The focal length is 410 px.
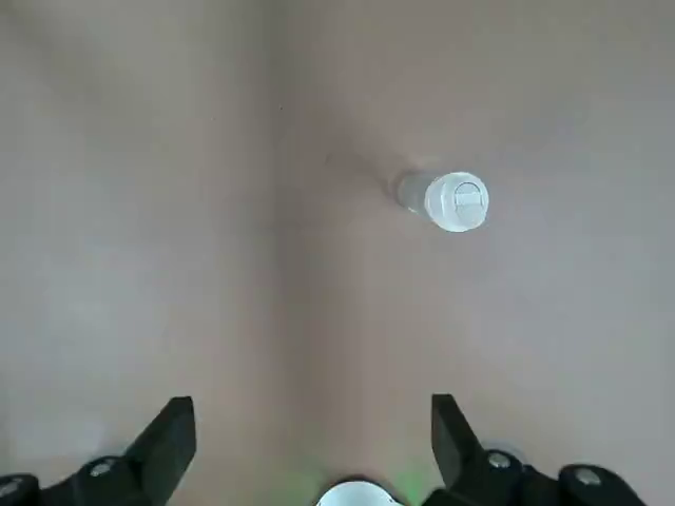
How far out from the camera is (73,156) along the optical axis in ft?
2.029

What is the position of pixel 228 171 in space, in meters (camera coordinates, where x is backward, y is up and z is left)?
(-0.620, 0.127, 0.168)

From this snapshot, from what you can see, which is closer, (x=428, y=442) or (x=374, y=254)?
(x=374, y=254)

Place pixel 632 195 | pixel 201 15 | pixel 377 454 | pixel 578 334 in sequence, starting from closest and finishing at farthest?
pixel 201 15
pixel 632 195
pixel 578 334
pixel 377 454

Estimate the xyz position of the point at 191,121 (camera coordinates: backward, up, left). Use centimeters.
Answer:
(-60.7, 19.9, 22.0)

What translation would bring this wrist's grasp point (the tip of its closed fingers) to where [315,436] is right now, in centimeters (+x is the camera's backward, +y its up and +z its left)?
(-54.5, -25.9, 3.1)

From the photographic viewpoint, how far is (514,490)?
0.087m

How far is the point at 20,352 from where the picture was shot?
67.9 cm

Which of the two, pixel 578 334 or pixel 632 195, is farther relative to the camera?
pixel 578 334

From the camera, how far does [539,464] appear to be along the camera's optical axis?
2.314 feet

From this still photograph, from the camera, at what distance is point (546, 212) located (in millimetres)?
626

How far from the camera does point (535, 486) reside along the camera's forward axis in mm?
94

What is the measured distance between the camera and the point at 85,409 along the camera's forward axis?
69.7 cm

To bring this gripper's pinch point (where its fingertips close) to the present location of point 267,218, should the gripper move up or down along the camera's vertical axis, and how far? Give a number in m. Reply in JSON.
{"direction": "up", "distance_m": 0.111}

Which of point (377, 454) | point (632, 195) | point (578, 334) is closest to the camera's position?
point (632, 195)

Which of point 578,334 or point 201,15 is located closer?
point 201,15

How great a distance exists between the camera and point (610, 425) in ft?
2.265

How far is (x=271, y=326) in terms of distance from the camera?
665mm

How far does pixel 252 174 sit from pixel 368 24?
0.273 meters

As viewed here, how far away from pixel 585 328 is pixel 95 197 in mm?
807

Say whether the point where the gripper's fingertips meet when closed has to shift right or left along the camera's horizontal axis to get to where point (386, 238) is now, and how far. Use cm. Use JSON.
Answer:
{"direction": "right", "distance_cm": 8.3}

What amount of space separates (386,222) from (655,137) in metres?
0.418

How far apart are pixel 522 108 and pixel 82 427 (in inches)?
34.99

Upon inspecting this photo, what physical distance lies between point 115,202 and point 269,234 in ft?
0.801

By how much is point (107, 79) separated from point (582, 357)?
2.828 feet

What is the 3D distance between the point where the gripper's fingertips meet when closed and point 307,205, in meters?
0.492

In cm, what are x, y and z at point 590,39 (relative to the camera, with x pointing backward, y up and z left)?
(-58.0, 30.9, -36.0)
